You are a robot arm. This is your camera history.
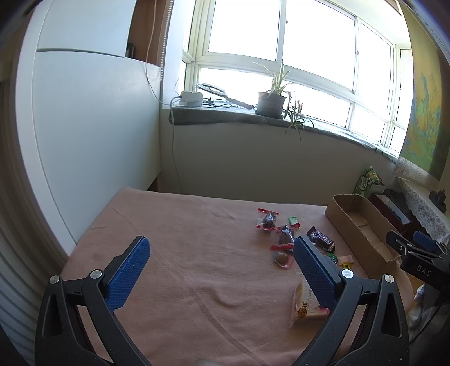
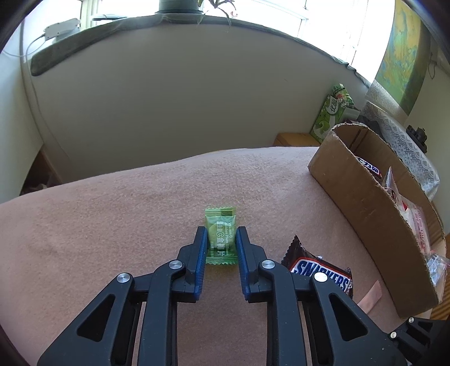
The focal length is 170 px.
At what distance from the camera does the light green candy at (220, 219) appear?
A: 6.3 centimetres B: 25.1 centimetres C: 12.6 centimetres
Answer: C
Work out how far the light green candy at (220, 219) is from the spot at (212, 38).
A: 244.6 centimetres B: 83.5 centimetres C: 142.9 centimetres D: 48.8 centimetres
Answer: D
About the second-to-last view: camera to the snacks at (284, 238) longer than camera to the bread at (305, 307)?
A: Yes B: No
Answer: A
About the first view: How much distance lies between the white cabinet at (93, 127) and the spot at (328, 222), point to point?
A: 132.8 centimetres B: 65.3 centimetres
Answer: B
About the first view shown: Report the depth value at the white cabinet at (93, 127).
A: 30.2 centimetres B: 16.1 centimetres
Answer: A
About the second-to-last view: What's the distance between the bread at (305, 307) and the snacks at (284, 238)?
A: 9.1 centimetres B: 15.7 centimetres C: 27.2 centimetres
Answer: B
